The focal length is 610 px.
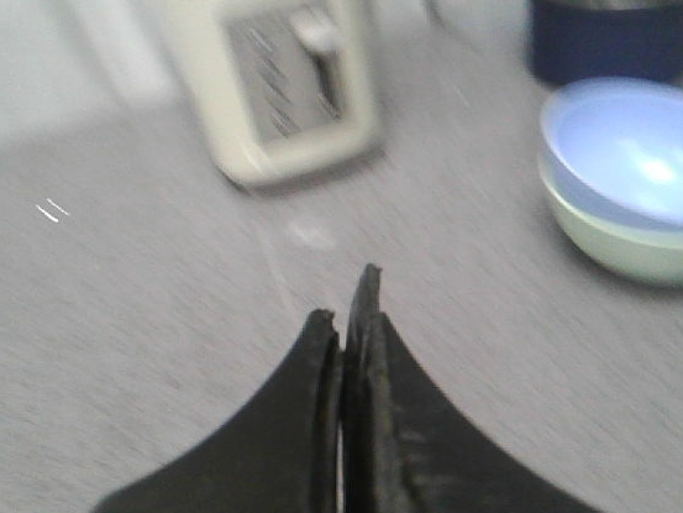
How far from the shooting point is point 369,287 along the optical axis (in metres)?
0.156

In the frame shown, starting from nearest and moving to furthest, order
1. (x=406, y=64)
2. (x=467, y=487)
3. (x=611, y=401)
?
(x=467, y=487) < (x=611, y=401) < (x=406, y=64)

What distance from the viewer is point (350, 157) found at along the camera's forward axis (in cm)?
51.8

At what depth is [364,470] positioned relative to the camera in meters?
0.079

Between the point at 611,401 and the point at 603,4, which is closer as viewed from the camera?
the point at 611,401

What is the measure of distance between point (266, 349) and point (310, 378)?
30.7 centimetres

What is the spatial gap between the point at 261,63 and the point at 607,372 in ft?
1.008

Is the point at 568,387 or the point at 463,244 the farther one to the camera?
the point at 463,244

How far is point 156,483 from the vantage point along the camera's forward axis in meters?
0.059

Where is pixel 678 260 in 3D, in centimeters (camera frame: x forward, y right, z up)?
(33.5, 18.6, -0.2)

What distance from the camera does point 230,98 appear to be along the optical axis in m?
0.456

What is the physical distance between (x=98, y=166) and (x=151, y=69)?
0.490ft

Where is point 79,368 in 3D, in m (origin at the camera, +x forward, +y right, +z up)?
(0.401, -0.167, -0.071)

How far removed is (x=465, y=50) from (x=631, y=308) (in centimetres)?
40.5

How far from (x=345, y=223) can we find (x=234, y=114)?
0.392ft

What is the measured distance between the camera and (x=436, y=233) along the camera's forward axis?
446mm

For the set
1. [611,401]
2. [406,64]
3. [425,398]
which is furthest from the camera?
[406,64]

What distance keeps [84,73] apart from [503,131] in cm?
45.3

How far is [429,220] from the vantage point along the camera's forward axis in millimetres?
459

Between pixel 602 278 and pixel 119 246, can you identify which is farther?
pixel 119 246

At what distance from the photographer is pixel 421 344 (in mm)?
370

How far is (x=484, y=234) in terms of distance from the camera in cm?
43.6

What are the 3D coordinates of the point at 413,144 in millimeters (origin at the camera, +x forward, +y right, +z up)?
(545, 65, 102)
